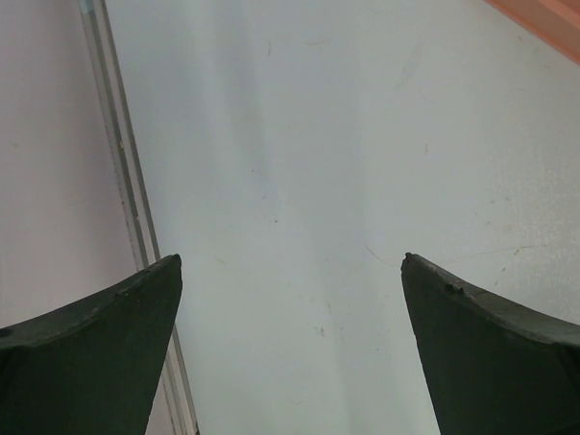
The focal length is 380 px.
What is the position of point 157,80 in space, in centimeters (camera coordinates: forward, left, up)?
(39.0, 13.7, 14.2)

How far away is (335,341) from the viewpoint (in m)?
0.398

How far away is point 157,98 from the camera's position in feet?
1.290

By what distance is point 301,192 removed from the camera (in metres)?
0.377

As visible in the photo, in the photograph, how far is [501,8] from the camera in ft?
1.007

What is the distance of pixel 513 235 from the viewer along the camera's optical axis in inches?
13.37

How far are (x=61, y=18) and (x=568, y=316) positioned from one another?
1.959ft

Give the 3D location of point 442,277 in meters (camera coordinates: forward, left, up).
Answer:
(0.112, -0.046, -0.018)

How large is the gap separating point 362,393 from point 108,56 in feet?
1.494

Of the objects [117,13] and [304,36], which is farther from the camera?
[117,13]

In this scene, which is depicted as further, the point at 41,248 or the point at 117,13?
the point at 117,13

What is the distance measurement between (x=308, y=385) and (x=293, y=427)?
0.060 meters

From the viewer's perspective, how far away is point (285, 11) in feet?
1.145

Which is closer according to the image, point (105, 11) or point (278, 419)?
point (105, 11)

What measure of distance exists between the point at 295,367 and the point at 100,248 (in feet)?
0.850

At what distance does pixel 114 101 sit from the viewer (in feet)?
1.366

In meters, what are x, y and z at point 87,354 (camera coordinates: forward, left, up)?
(0.084, 0.045, -0.031)

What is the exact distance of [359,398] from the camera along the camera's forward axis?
405mm

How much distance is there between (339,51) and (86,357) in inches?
13.12

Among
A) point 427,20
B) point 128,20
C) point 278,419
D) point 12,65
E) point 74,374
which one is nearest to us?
point 74,374

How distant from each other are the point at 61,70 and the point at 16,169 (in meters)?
0.128

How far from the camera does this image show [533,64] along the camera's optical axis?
0.312 m

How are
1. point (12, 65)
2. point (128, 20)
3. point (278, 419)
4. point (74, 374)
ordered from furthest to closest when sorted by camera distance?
point (278, 419), point (128, 20), point (12, 65), point (74, 374)
